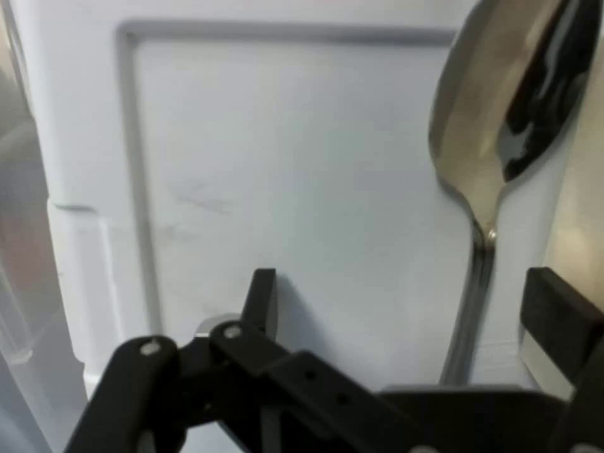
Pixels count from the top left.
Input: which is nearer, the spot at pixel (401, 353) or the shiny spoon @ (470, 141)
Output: shiny spoon @ (470, 141)
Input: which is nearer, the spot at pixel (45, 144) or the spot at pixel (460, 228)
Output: spot at pixel (45, 144)
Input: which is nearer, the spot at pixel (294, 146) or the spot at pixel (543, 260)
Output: spot at pixel (294, 146)
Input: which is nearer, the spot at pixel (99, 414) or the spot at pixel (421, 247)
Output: spot at pixel (99, 414)
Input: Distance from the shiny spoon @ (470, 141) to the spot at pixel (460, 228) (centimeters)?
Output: 3.3
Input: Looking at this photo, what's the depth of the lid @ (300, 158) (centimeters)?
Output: 14.2
